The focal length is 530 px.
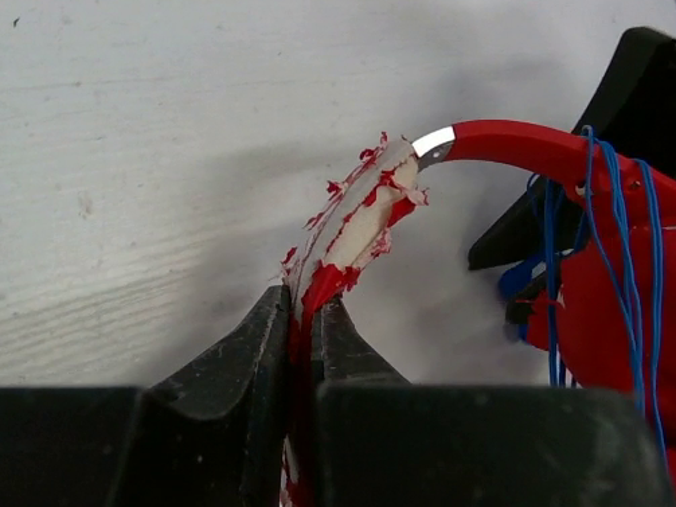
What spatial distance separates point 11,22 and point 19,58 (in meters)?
0.013

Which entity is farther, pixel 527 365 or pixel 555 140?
pixel 527 365

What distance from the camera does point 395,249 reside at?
23.1 cm

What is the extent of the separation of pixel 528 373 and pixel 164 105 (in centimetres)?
20.6

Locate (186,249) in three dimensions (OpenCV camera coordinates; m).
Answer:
(-0.051, -0.001, 0.176)

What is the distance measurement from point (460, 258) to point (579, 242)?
80mm

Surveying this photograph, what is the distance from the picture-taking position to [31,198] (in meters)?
0.152

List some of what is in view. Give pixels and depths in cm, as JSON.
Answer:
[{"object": "red headband", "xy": [360, 218], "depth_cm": 12.6}]

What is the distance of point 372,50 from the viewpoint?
254 mm

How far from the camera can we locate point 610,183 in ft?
0.536

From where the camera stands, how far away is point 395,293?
0.739ft

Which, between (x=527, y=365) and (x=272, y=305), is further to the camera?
(x=527, y=365)

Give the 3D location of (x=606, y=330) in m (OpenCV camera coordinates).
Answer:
(0.089, 0.025, 0.177)

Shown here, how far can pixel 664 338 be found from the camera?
0.167 metres

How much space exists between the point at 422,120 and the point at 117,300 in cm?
17.0

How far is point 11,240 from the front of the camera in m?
0.147

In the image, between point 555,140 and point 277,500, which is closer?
point 277,500

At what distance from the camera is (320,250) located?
12.7 cm
